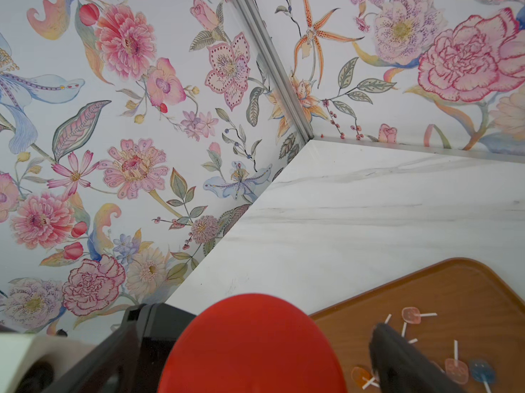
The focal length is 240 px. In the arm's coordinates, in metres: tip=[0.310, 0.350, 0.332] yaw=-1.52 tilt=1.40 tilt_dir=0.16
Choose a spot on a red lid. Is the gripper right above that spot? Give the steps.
Red lid: pixel (253, 370)
Where the gripper would land: (256, 341)
Error right in the image ~ 0.004 m
Error up in the image ~ -0.013 m
Image right, in the arm's axes = (cos(yaw), sin(yaw)) = (cos(-1.52), sin(-1.52)) = (0.051, -0.999)
Image up, in the arm's axes = (-sin(yaw), cos(yaw)) = (0.999, 0.051)
Move = error right * image right + error up * image up = 0.004 * (0.051, -0.999) + (-0.013) * (0.999, 0.051) = (-0.013, -0.005) m
Target = tip + move = (0.310, 0.350) + (-0.013, -0.005) = (0.297, 0.345) m
Distance to move = sqrt((-0.013)**2 + (-0.005)**2) = 0.014 m
Lined up (within 0.02 m)? 0.014 < 0.02, so yes
